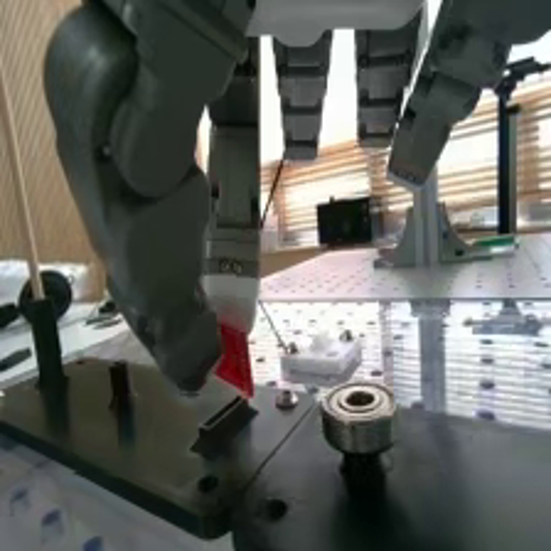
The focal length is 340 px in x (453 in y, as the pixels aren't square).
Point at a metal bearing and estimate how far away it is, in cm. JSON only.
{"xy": [357, 416], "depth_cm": 9.5}
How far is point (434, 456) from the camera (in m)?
0.10
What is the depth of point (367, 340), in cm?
22.3
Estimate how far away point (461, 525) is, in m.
0.08
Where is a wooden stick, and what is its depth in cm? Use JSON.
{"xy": [25, 222], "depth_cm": 20.3}
